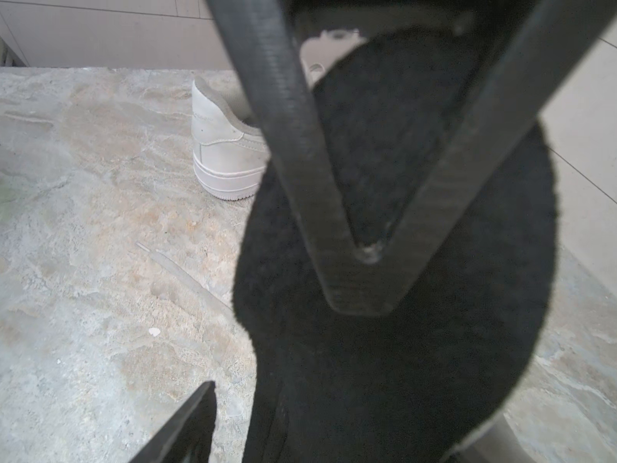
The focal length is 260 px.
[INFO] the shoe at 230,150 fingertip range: 243 millimetres
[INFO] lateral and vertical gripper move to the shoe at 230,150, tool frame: left by 83 millimetres; up by 49 millimetres
